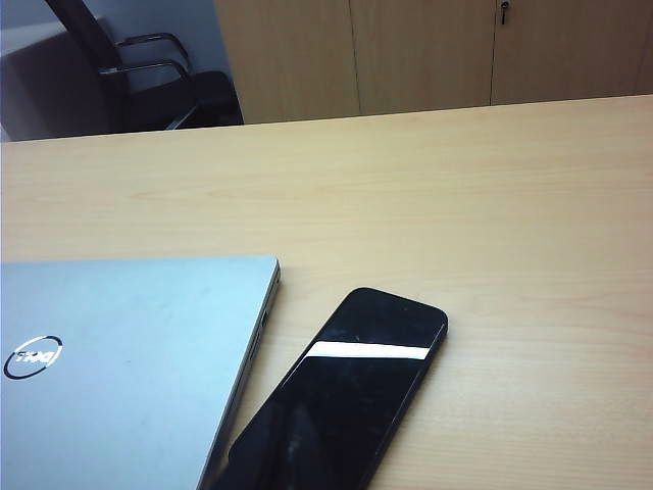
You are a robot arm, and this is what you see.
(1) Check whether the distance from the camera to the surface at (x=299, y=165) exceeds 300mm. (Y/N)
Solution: Y
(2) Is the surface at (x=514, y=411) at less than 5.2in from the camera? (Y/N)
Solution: N
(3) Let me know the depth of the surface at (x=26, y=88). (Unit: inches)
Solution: About 72.2in
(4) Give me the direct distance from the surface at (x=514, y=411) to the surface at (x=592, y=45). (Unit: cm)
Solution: About 179.7cm
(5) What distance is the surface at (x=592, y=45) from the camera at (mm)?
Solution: About 1660mm
